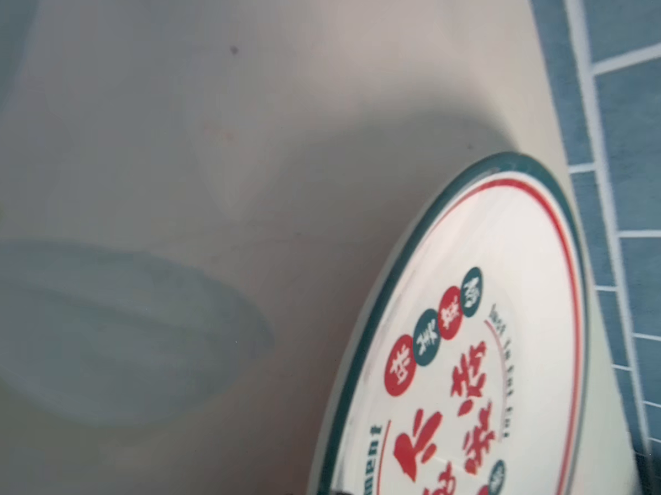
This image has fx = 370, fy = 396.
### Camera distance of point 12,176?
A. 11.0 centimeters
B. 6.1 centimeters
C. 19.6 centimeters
B.

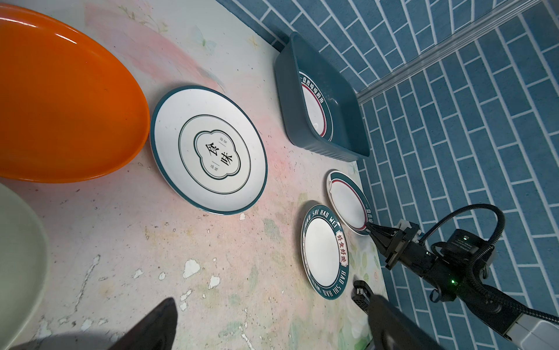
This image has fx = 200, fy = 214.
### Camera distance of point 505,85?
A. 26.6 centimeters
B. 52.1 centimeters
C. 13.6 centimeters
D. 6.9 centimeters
B.

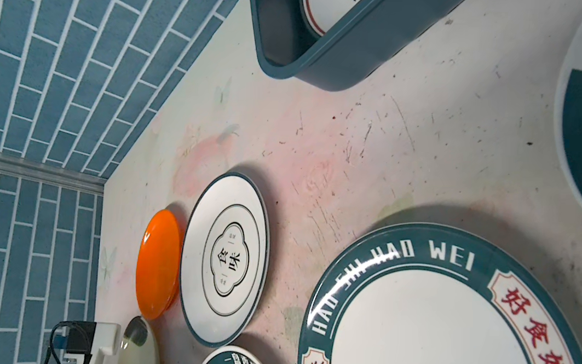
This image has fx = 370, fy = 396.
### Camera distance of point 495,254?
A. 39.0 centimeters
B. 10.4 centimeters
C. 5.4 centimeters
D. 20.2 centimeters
D.

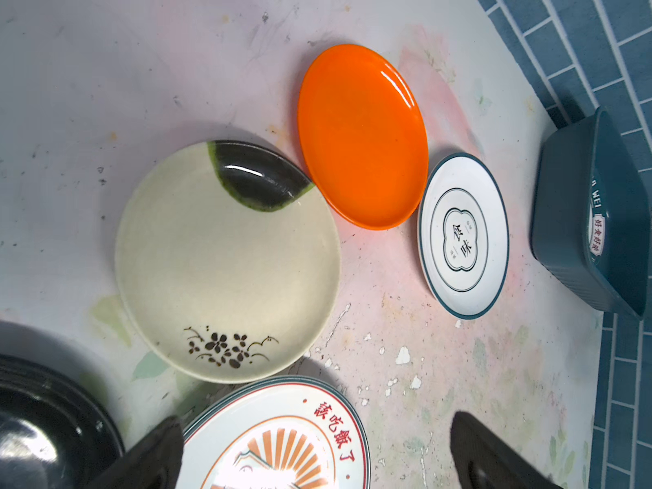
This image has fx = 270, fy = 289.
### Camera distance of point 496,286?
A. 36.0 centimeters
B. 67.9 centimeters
A.

